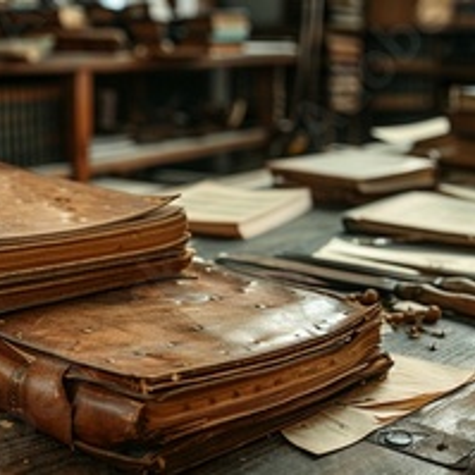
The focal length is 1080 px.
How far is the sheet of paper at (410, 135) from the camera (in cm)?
275.8
